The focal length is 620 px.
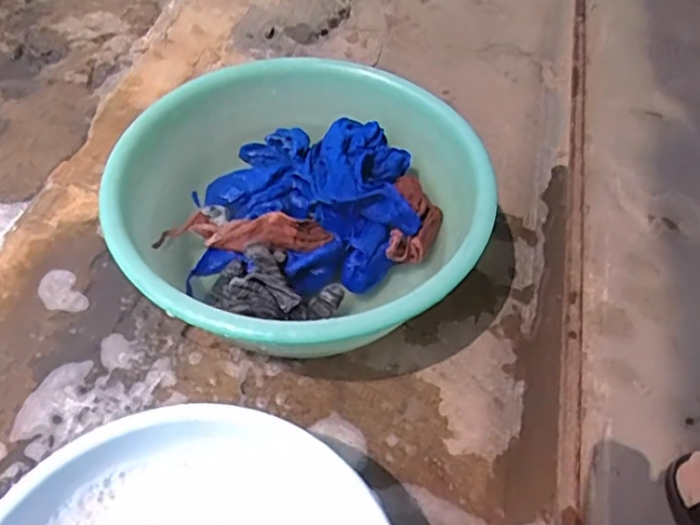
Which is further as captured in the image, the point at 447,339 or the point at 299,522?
the point at 447,339

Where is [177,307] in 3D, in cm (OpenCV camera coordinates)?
(-13.5, 3.5, 48.0)

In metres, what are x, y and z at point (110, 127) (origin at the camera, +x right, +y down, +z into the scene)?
(-0.300, -0.168, 0.769)

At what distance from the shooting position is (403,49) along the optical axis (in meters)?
0.905

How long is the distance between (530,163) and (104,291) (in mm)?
523

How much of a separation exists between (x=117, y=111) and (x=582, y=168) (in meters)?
0.597

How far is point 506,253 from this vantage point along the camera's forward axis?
68.7 cm

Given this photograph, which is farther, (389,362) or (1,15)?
(1,15)

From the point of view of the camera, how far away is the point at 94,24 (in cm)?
93.3

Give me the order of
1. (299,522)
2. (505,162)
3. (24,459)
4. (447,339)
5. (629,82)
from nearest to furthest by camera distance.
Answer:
1. (299,522)
2. (24,459)
3. (447,339)
4. (505,162)
5. (629,82)

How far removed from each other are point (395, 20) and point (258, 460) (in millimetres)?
733

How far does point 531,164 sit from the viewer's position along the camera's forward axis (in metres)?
0.775

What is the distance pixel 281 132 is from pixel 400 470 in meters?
0.388

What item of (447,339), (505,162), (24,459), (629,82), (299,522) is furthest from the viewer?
(629,82)

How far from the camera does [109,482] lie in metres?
0.451

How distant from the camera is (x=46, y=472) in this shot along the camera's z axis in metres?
0.415

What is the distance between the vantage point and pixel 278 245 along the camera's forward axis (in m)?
0.586

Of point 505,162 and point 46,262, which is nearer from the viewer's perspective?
point 46,262

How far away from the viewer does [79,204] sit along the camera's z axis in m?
0.696

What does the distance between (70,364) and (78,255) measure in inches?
5.05

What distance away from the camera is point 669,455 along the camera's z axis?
22.33 inches

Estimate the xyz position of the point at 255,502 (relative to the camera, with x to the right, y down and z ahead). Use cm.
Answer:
(-6.9, 17.4, 44.8)

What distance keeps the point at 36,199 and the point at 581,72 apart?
74.9 cm
